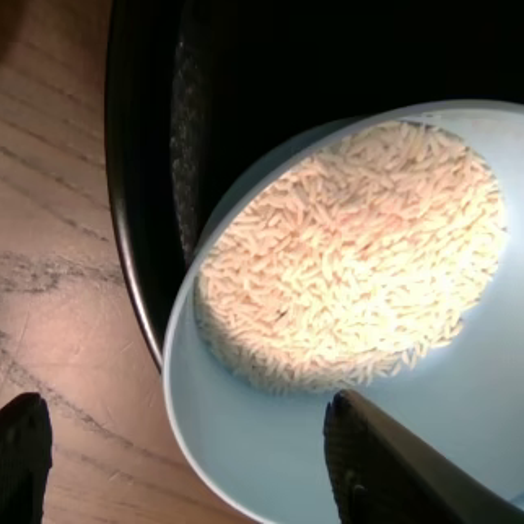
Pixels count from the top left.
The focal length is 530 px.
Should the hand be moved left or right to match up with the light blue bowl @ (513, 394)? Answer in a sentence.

Measured against the claw, the light blue bowl @ (513, 394) lies right.

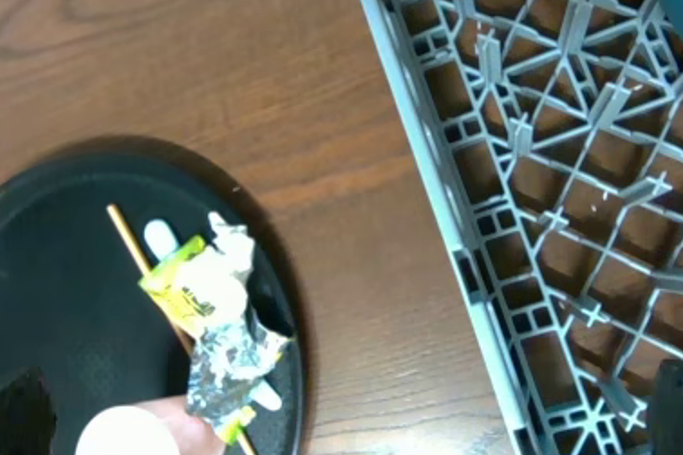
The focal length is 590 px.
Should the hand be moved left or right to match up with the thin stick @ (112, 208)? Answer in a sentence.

Measured against the claw, the thin stick @ (112, 208) lies left.

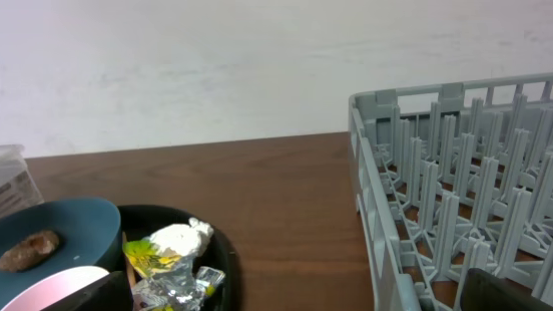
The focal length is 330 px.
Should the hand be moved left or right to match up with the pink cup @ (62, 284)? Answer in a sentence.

Measured against the claw, the pink cup @ (62, 284) lies left.

